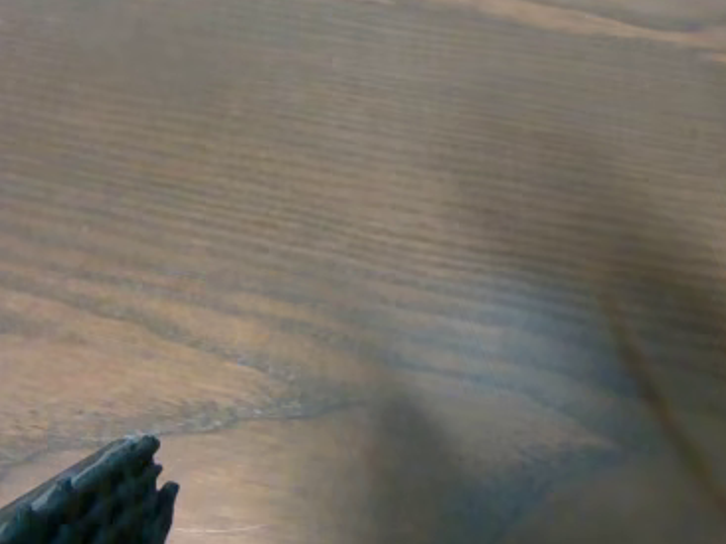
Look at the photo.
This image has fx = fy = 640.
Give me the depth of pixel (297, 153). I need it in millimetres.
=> The camera is 241 millimetres from pixel (297, 153).
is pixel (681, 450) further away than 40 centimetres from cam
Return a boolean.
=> false
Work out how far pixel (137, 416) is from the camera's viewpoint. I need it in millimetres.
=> The camera is 196 millimetres from pixel (137, 416).
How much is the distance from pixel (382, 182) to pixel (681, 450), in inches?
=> The distance is about 5.2 inches.
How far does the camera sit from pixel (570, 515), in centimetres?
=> I'd say 17.4 centimetres.
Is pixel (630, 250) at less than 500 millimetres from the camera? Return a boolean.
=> true
